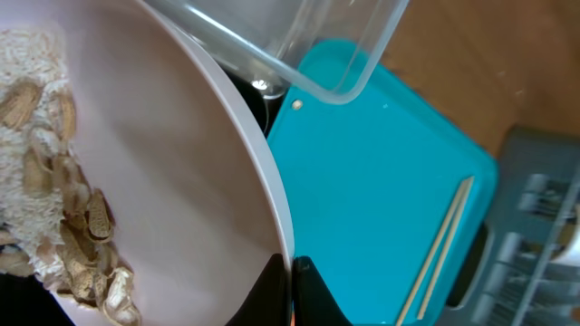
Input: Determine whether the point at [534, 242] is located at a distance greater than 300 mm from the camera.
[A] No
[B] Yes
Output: B
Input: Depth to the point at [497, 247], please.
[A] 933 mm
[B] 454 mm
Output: B
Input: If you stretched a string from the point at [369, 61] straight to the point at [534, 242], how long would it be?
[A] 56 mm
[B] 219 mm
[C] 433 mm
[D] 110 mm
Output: C
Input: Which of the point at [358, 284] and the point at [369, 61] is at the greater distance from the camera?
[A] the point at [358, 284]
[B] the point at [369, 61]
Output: A
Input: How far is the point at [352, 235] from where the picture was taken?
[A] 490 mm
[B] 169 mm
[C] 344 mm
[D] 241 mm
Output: C
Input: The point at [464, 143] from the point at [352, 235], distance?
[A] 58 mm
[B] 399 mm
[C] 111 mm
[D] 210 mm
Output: D
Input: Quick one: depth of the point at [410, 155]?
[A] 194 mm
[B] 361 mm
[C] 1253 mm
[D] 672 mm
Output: B
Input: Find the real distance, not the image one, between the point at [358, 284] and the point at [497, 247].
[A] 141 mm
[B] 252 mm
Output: B
